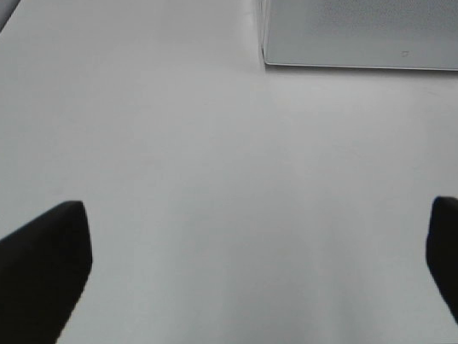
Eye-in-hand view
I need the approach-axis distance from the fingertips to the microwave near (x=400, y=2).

352 mm more.

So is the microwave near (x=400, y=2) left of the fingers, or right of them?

Going by the photo, right.

